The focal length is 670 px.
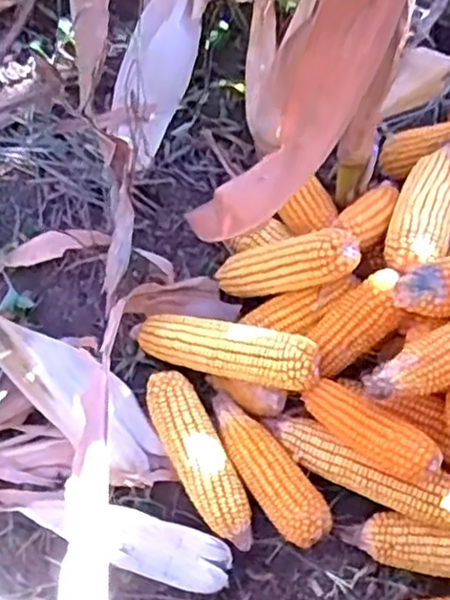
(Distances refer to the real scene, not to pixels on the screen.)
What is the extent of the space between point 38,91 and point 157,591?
21.63 inches

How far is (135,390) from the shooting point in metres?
0.652

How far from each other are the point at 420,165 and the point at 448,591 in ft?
1.274

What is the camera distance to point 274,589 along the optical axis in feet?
1.976

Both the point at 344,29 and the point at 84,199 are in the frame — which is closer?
the point at 344,29

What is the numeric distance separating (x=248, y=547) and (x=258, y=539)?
0.060 ft

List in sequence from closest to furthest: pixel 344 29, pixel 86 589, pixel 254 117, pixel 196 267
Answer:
pixel 344 29 < pixel 86 589 < pixel 196 267 < pixel 254 117

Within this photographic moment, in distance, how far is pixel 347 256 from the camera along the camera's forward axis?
1.972 ft

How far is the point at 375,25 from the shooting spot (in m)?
0.396

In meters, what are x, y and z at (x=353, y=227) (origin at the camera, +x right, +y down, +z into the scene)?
(0.115, -0.063, 0.629)

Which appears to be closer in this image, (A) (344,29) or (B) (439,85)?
(A) (344,29)

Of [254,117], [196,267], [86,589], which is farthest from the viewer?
[254,117]

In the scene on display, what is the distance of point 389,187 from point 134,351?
0.298 m

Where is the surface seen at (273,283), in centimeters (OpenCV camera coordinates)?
(4.5, -1.5, 64.6)

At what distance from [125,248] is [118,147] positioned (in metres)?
0.120

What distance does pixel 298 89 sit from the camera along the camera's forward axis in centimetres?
46.0

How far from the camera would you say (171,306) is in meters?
0.672

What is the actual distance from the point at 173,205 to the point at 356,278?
21.7cm

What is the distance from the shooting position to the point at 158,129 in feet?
2.595

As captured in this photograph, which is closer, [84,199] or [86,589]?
[86,589]

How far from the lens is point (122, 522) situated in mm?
594

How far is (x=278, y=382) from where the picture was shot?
59.2 cm

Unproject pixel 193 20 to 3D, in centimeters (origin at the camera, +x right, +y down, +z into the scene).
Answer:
(-3.7, -31.1, 79.6)
